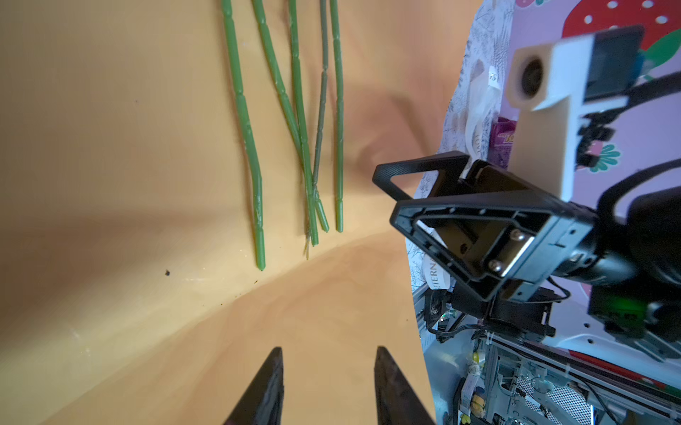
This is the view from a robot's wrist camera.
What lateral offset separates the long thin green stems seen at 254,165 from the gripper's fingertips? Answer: Left 4.7cm.
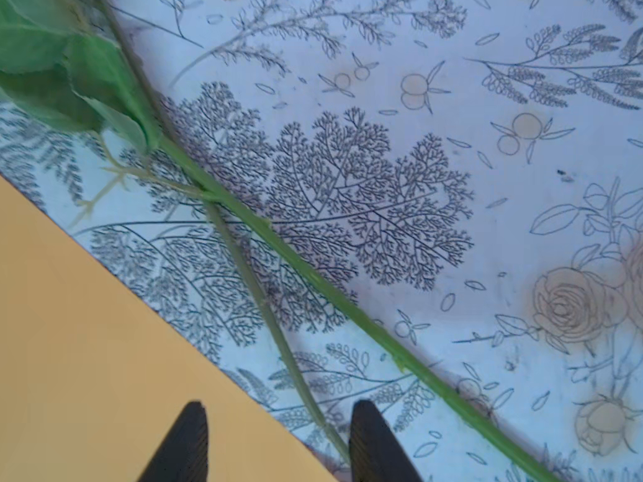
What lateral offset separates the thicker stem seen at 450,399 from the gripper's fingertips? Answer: Right 6.4cm.
